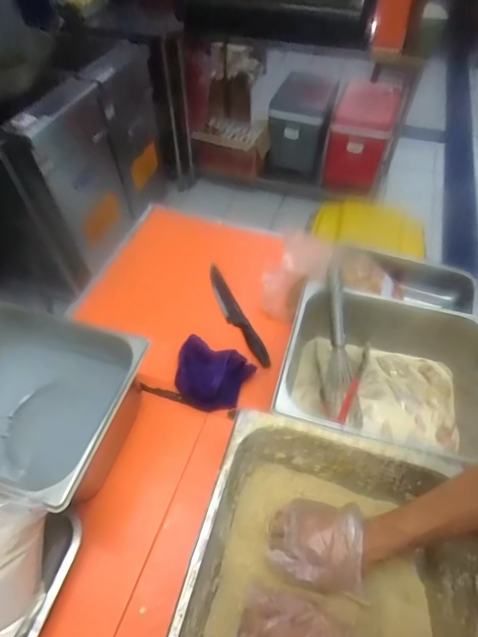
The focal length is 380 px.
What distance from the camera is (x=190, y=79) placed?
6.151 ft

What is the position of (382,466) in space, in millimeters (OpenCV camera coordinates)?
(195, 202, 517)

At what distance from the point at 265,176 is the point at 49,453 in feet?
6.649

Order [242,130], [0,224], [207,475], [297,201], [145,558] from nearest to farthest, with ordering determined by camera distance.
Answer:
[145,558]
[207,475]
[0,224]
[242,130]
[297,201]

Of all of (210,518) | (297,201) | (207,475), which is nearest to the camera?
(210,518)

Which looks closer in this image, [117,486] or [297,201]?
[117,486]

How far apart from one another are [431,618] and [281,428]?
12.35 inches

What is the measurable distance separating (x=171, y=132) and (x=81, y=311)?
1.374m

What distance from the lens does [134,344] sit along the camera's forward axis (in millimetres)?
596

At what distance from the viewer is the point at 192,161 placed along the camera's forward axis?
7.216 ft

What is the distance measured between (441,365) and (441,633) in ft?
1.313

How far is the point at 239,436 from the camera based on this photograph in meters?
0.507

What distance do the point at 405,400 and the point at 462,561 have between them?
25.5 centimetres

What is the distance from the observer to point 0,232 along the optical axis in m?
1.389

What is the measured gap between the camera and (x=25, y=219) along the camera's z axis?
1.380 metres

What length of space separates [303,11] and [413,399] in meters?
1.597

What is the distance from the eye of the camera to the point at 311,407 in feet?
2.196

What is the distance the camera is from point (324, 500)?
1.901 feet

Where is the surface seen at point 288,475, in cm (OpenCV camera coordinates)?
(7.8, 24.6, 59.3)

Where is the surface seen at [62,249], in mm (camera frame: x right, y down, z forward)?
(-690, -270, 1484)

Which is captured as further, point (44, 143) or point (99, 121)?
point (99, 121)

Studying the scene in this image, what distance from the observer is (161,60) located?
1698 mm

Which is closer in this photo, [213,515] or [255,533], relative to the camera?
[213,515]
